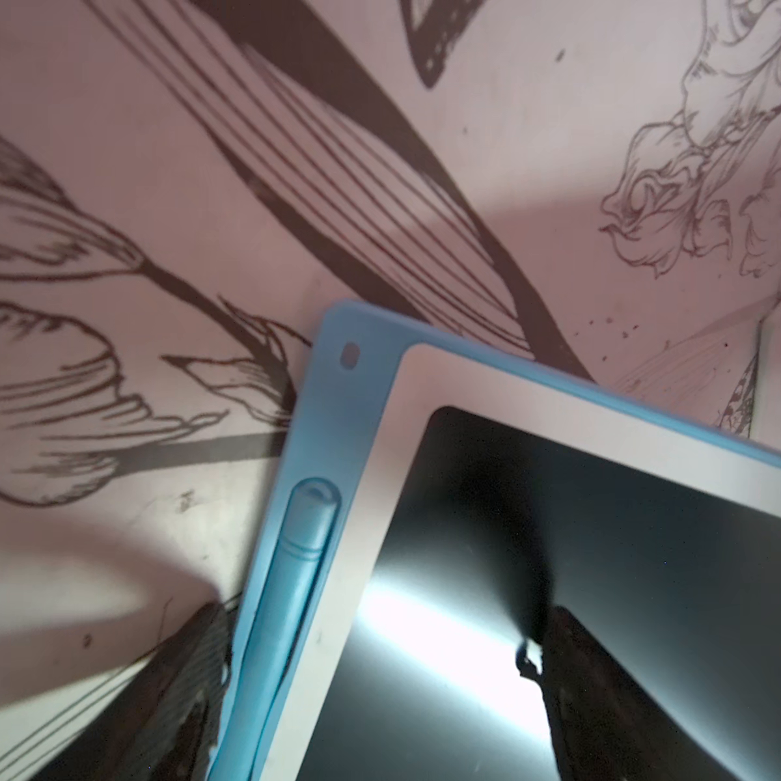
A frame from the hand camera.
how much do i slide the jaws over and up or down so they're lined up on the light blue stylus at (302, 561)
[centimeters] -> left 1.6, up 2.2
